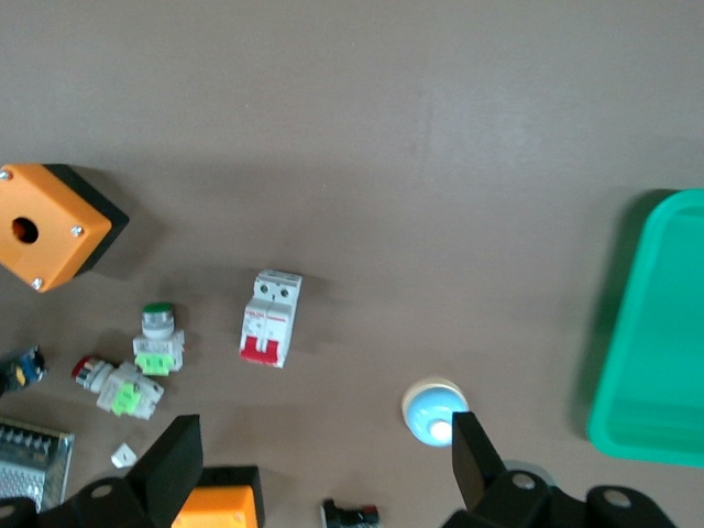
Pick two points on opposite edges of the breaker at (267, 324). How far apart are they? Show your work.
Physical size ≈ 8.5 cm
Opposite edges: (260, 363), (278, 270)
Size in pixels = √((278 − 260)² + (363 − 270)²) = 95 px
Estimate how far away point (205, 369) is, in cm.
43.2
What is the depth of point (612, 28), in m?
0.347
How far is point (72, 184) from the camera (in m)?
0.366
